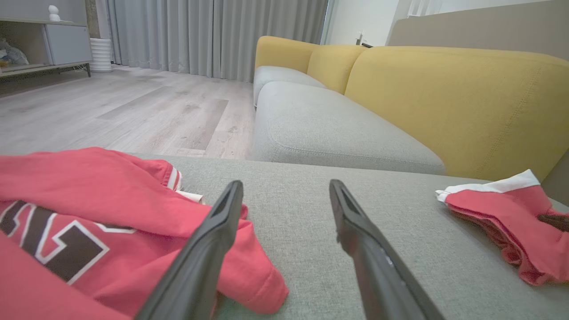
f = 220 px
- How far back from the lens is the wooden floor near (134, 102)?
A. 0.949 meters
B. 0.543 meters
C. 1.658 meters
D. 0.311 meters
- C
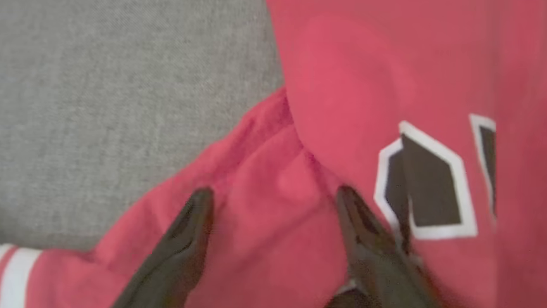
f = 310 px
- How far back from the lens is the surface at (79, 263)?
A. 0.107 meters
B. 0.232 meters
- A
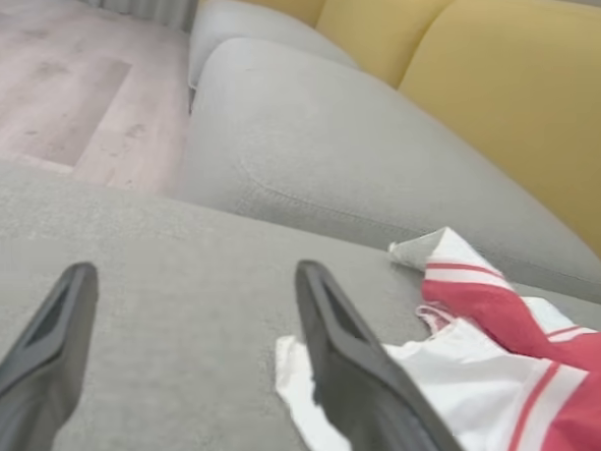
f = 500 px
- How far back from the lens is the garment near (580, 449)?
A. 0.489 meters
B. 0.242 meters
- B
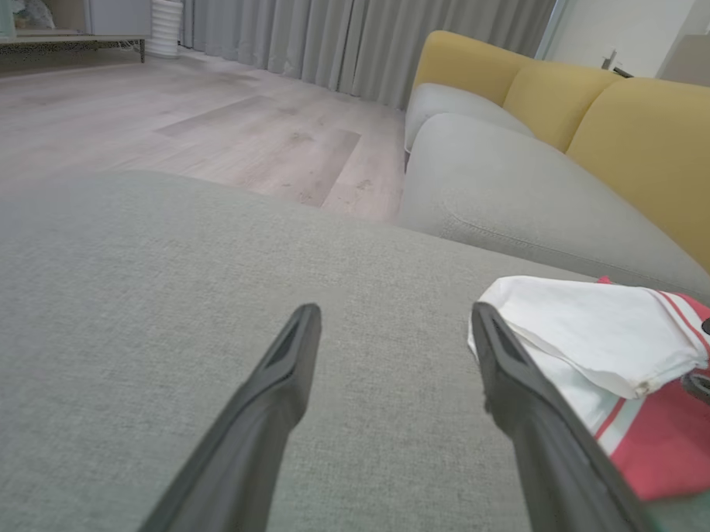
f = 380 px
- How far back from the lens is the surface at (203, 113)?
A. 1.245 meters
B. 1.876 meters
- B
